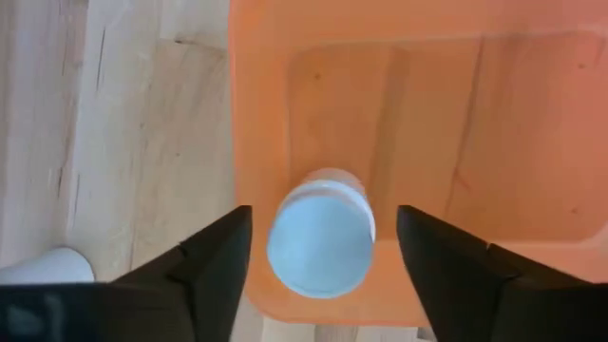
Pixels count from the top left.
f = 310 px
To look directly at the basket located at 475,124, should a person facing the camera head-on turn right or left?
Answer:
Left
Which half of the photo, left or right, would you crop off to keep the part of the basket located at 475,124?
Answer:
Left
